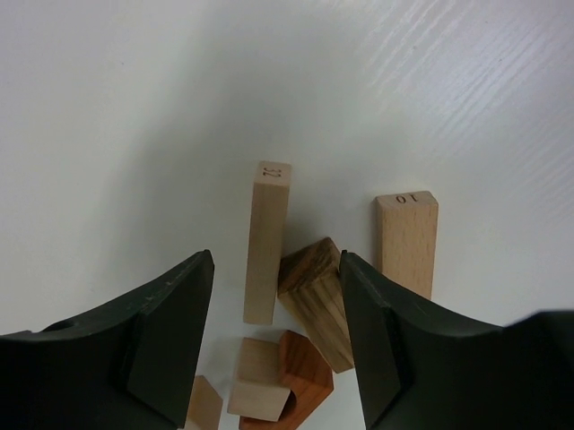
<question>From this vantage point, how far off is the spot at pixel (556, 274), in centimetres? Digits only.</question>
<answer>18.3</answer>
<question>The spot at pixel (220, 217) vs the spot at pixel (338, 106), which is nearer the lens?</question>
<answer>spot at pixel (338, 106)</answer>
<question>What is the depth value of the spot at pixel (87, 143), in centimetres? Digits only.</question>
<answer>15.3</answer>
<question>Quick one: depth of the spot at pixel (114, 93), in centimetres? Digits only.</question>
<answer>14.3</answer>
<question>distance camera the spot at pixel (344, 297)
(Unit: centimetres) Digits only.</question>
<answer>13.3</answer>
